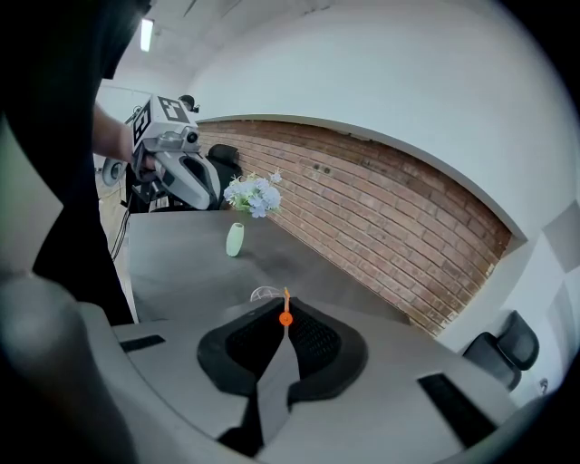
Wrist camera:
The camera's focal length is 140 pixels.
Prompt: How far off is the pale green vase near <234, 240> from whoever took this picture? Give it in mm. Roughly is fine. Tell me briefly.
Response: Maybe 469 millimeters.

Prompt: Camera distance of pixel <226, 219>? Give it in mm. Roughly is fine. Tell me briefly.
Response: Approximately 719 millimeters.

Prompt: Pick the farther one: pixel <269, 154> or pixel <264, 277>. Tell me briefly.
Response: Looks like pixel <269, 154>.

